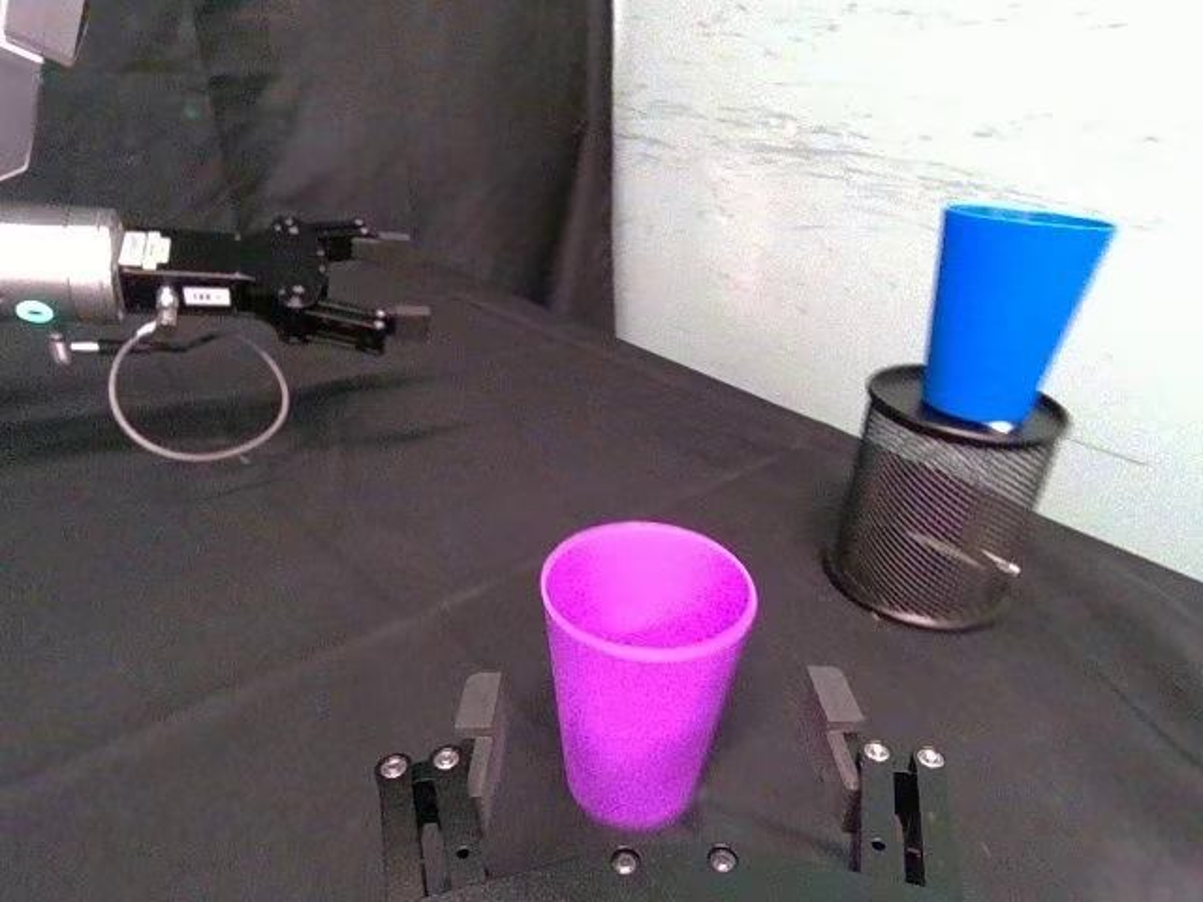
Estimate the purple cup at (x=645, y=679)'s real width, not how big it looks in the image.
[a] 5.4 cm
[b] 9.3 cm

[a] 5.4 cm

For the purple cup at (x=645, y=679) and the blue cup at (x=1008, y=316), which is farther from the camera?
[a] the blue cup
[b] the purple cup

[a] the blue cup

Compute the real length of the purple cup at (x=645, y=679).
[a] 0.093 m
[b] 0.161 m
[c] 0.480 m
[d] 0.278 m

[a] 0.093 m

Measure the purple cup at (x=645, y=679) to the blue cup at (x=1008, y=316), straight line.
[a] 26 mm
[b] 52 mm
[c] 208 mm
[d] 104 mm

[c] 208 mm

